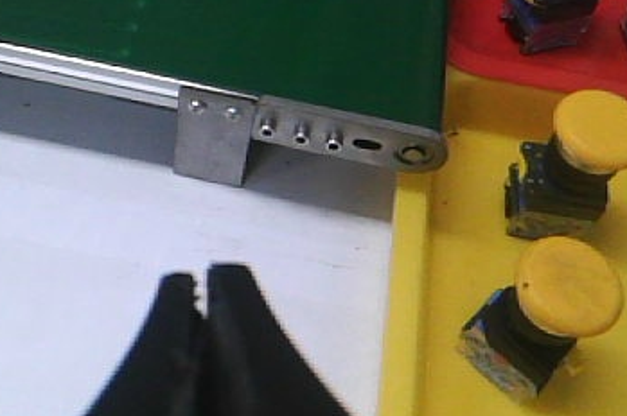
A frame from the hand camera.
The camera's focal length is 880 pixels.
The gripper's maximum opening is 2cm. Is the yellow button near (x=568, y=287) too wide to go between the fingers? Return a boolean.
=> True
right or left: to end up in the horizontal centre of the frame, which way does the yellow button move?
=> Left
